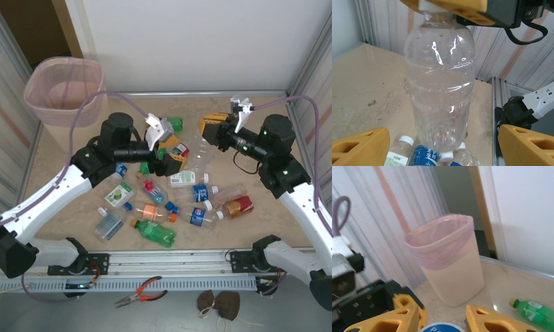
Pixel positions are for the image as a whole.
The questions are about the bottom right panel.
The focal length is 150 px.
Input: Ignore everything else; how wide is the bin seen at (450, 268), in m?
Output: 0.220
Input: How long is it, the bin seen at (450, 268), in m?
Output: 0.377
